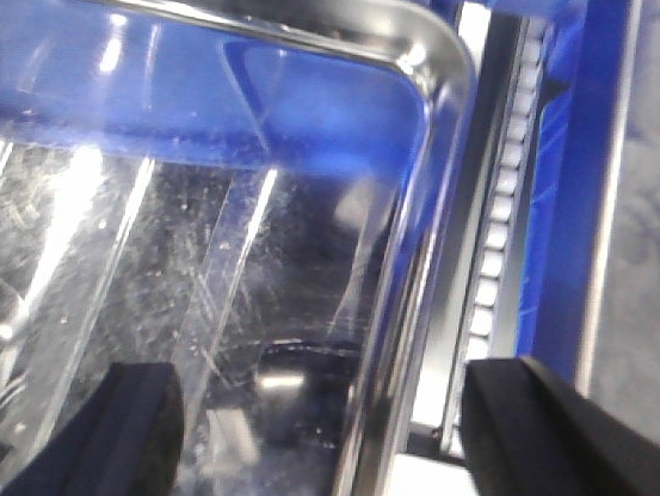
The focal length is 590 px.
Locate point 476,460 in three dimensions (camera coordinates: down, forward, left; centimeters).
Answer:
(3.8, 10.9, -2.6)

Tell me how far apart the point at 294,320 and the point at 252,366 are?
0.097 ft

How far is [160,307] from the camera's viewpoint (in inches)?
10.71

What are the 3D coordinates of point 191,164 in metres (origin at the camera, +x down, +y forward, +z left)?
(-0.040, 0.282, 0.067)

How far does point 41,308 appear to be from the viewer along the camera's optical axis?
263 millimetres

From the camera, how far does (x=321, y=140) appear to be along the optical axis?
277 mm

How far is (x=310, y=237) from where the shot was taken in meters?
0.273

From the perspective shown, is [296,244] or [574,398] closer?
[574,398]

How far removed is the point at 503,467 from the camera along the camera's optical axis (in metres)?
0.093

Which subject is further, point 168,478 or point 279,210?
point 279,210

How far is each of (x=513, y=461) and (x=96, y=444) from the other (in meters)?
0.062

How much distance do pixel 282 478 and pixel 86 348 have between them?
0.107 metres

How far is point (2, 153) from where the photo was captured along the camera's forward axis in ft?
0.873

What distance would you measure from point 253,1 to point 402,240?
0.364 ft

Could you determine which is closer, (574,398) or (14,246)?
(574,398)

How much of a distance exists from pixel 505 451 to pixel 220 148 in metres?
0.223

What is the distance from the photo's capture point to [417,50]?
0.226 m

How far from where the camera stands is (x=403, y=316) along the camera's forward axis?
0.227 m

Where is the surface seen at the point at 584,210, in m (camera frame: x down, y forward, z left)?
(-0.014, 0.223, -0.094)

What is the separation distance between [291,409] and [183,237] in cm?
9.3

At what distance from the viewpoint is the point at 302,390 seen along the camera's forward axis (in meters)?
0.269
